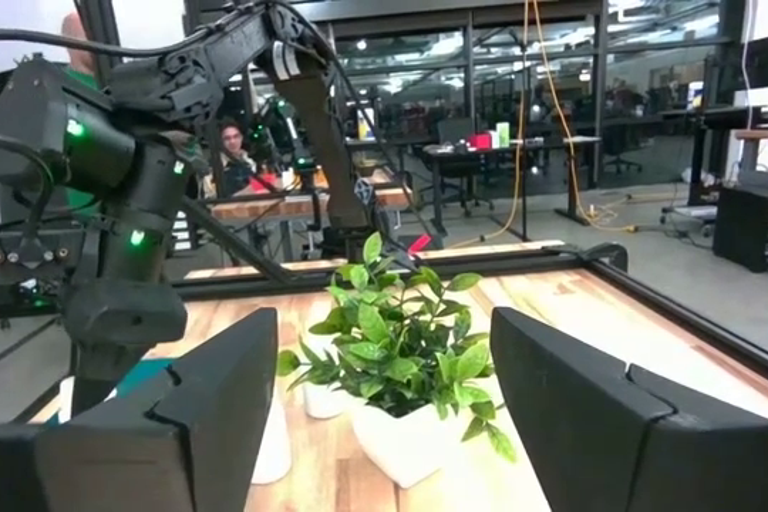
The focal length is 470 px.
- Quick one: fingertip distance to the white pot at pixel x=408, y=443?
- 237 millimeters.
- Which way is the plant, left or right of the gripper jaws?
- Right.
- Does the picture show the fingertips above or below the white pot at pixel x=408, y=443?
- Above.
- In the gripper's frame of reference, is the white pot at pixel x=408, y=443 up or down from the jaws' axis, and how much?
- 176 millimeters down.
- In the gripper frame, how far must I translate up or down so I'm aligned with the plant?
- 115 millimeters down.
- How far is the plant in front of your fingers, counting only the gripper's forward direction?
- 159 millimeters.
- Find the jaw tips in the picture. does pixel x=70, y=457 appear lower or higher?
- Lower.
